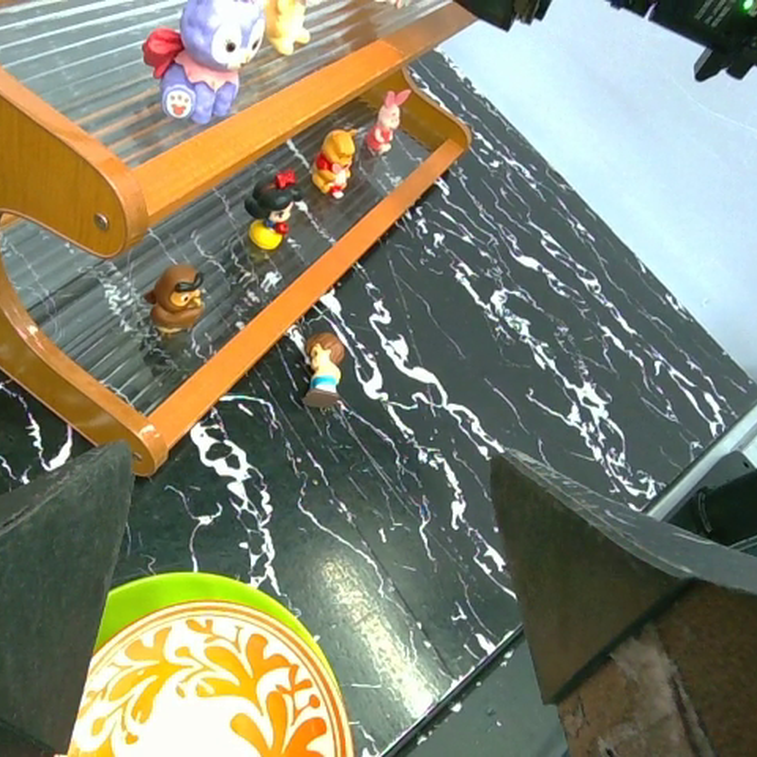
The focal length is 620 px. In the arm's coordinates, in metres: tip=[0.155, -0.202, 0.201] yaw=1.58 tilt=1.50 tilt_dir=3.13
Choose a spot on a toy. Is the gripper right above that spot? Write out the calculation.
Toy: at (199, 59)
Where the gripper would land: (194, 611)
Error right in the picture ≈ -0.049 m
Error up in the picture ≈ 0.173 m
Picture right, in the arm's axes = (cos(yaw), sin(yaw)) = (cos(1.58), sin(1.58)) = (-0.009, 1.000)
Picture up, in the arm's axes = (-sin(yaw), cos(yaw)) = (-1.000, -0.009)
Move = error right * picture right + error up * picture up = -0.049 * (-0.009, 1.000) + 0.173 * (-1.000, -0.009) = (-0.173, -0.051) m
New position = tip + move = (0.155, -0.202) + (-0.173, -0.051) = (-0.018, -0.253) m
Distance to move = sqrt((-0.173)^2 + (-0.051)^2) = 0.180 m
Lined up (within 0.02 m)? 0.180 >= 0.02, so no
